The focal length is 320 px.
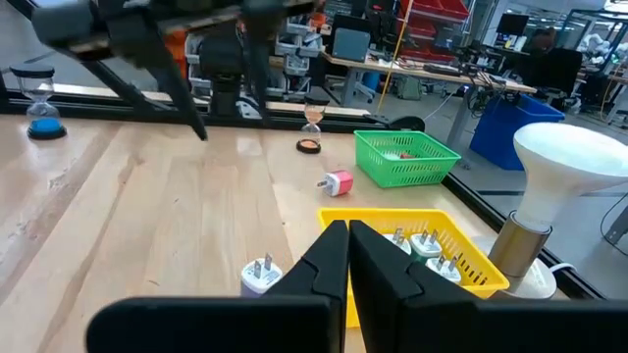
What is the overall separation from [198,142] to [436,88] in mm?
4553

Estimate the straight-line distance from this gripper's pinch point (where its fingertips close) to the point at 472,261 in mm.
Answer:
245

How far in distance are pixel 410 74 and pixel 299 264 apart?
2.279m

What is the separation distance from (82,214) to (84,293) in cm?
11.6

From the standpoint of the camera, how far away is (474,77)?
7.786ft

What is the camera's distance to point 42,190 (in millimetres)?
363

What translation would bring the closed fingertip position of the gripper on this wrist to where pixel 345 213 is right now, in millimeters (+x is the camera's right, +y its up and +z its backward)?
(20, -19, -222)

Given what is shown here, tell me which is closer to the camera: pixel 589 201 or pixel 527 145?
pixel 527 145

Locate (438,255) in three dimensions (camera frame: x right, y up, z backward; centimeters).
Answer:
(12.6, -8.1, -32.8)

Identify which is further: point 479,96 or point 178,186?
point 479,96

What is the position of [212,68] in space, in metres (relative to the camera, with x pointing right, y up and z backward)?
(-0.182, 0.191, -0.554)

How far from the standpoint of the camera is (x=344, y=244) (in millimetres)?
84

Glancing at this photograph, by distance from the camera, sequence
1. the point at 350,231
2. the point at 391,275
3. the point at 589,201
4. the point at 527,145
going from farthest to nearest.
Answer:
the point at 589,201 > the point at 527,145 > the point at 350,231 > the point at 391,275

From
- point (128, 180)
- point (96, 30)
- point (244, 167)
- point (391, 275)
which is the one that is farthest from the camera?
point (244, 167)

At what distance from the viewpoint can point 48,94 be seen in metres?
0.452

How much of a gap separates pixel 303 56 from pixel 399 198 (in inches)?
67.66

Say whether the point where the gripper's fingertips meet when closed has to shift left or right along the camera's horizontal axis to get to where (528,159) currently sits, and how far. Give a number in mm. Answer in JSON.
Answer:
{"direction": "right", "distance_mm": 180}

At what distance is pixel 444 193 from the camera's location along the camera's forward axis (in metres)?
0.524

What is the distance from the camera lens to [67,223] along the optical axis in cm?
32.6

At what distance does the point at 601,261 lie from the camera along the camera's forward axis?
1.894 m

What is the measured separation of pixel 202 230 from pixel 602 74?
5019mm

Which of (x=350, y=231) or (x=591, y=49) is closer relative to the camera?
(x=350, y=231)

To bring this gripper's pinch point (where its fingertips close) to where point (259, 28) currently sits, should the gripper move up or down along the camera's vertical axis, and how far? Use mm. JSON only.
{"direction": "up", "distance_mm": 123}

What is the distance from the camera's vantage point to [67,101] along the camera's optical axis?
557 millimetres

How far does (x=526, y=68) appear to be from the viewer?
3.505 meters

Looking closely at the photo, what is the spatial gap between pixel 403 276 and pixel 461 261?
282mm

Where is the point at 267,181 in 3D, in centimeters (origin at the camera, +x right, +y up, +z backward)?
(-7.1, -0.6, -46.5)
